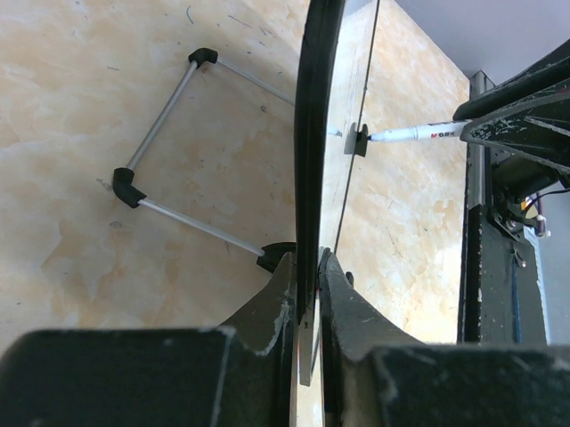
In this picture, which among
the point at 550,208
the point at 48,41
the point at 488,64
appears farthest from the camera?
the point at 488,64

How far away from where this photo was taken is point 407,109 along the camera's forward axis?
49.3 centimetres

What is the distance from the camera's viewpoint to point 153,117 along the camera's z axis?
0.888 ft

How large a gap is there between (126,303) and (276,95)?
0.225 meters

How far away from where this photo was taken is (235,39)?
35.6 centimetres

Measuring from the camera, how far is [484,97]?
8.95 inches

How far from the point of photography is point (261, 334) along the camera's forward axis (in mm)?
78

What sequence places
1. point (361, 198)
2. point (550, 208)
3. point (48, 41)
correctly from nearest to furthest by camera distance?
point (48, 41)
point (361, 198)
point (550, 208)

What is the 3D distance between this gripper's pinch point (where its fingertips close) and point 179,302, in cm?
10.9

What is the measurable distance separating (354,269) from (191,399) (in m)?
0.290

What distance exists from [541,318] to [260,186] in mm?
386

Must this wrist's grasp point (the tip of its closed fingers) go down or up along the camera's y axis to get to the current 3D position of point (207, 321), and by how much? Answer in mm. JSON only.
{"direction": "down", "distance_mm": 44}

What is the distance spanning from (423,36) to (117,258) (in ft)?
2.106

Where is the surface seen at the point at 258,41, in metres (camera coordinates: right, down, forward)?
(-0.025, -0.168, 0.375)

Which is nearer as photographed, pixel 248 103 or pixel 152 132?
pixel 152 132

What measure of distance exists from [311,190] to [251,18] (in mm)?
349

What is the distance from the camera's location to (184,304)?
227 mm

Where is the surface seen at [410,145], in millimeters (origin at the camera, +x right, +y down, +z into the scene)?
(151, -82, 454)

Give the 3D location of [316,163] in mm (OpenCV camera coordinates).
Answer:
(8, -12, 92)

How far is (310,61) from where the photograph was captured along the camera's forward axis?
82mm

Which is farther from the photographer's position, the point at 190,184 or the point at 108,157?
the point at 190,184

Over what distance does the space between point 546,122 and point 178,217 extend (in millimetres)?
232

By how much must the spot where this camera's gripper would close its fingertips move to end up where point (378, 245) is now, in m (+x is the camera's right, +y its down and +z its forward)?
(0.076, 0.010, 0.196)

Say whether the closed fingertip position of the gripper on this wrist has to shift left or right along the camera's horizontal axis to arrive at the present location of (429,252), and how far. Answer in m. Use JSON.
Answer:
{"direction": "right", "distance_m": 0.139}

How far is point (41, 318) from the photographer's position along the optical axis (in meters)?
0.187

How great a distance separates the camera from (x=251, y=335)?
0.255 feet

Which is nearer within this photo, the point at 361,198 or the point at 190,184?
the point at 190,184
